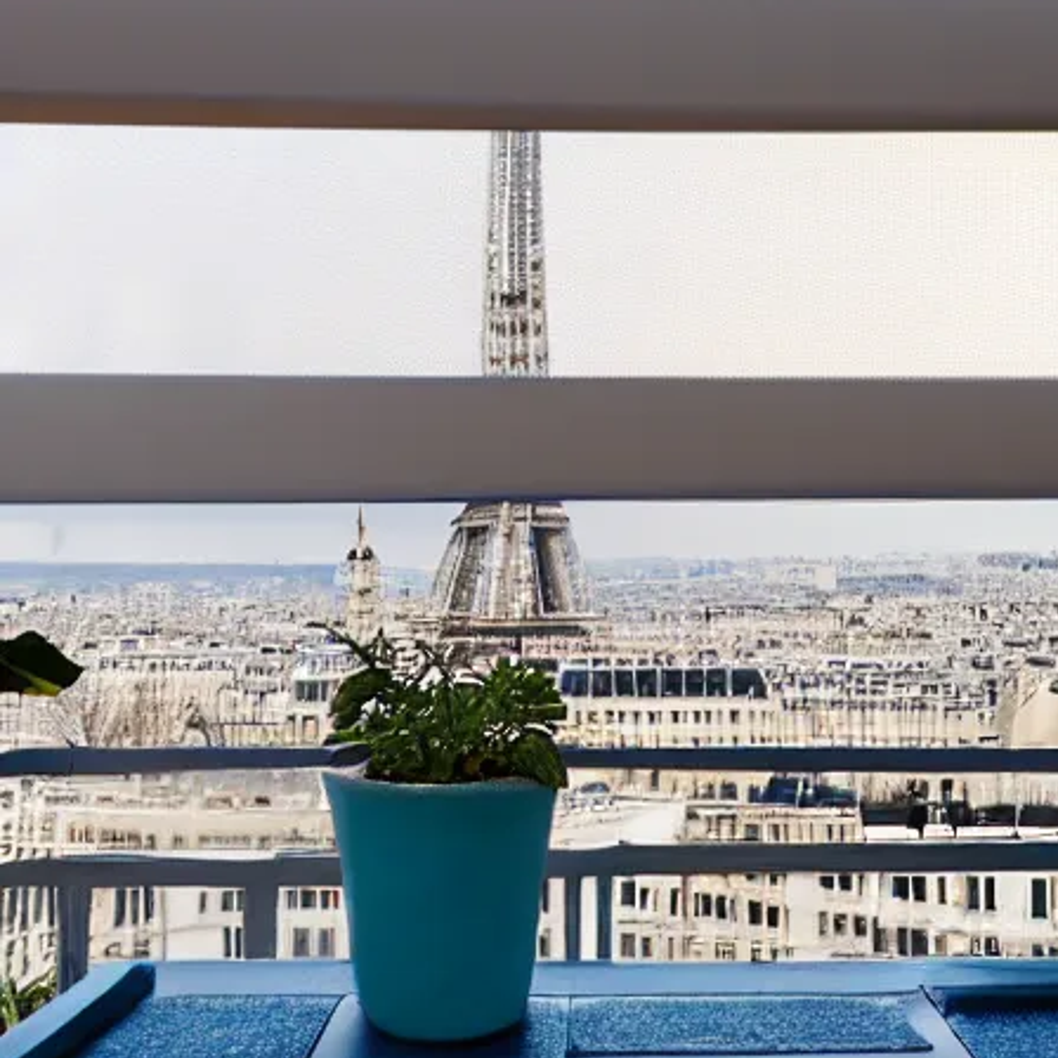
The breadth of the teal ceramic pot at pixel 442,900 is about fifteen centimetres.
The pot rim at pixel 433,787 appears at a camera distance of one hundred four centimetres.
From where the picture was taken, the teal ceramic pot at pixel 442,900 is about one hundred four centimetres away.
